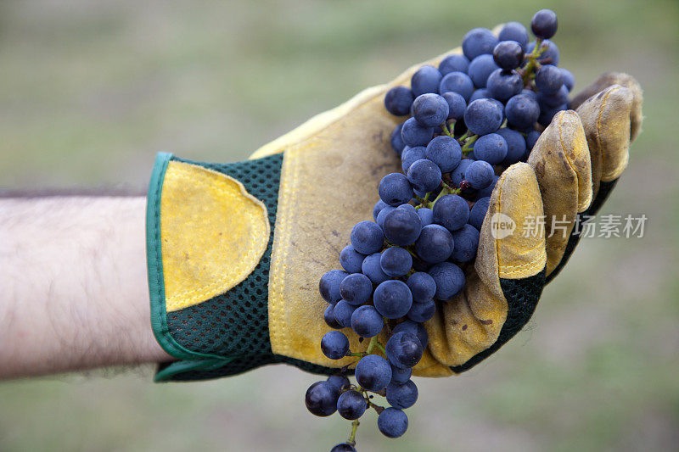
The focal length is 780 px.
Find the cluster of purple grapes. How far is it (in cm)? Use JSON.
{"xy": [434, 209], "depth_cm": 30.0}
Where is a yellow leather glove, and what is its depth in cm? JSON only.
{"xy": [310, 215], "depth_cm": 35.0}
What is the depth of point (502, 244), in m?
0.296
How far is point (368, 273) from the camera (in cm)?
29.7
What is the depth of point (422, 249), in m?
0.294
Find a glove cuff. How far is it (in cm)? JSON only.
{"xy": [197, 269], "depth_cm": 34.2}
